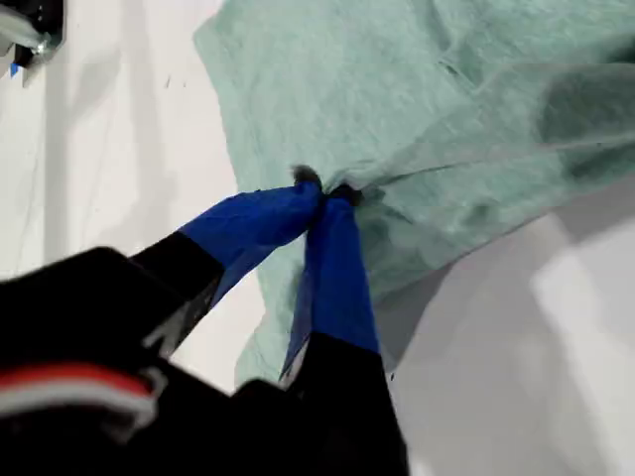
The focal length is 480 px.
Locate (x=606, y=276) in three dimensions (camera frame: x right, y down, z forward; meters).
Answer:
(0.104, 0.014, 0.176)

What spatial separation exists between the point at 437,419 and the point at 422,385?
0.01 metres

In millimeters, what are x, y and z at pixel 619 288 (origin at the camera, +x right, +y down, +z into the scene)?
(107, 18, 173)

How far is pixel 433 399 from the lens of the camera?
0.690 feet

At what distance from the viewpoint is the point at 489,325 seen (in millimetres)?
199

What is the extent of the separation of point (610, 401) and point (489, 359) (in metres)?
0.04

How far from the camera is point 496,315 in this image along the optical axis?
0.20 metres

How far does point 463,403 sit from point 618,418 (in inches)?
2.14

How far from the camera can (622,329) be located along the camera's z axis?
0.17m

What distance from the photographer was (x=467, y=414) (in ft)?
0.65

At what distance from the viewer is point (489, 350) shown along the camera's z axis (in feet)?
0.65

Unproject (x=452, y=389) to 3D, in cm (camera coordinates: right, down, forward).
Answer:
(5.8, 6.3, 20.5)

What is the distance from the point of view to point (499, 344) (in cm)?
19.6

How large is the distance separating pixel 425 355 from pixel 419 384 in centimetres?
1.3

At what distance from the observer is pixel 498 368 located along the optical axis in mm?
194

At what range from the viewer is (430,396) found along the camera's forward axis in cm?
21.1
